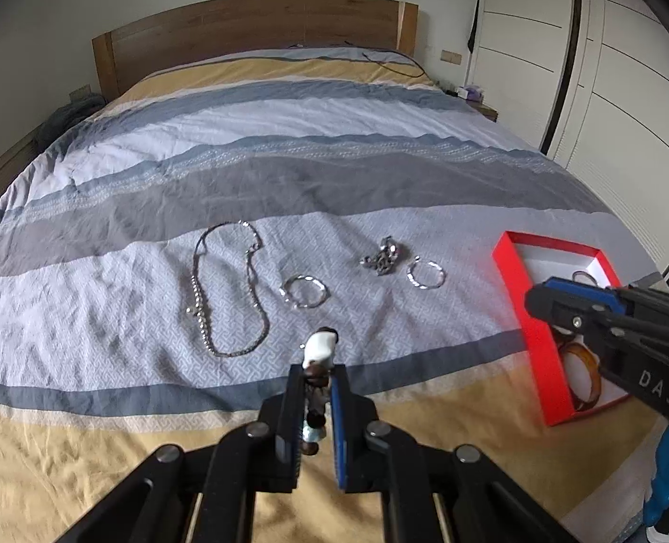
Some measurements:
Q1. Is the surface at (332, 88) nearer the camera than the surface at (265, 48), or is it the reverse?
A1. the surface at (332, 88)

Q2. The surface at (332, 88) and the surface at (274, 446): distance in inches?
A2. 41.2 inches

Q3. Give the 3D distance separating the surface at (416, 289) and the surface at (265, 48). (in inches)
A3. 62.4 inches

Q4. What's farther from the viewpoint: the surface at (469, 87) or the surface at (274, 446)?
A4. the surface at (469, 87)

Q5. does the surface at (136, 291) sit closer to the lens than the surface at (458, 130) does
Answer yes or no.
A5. yes

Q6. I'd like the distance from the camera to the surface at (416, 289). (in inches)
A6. 10.6 inches

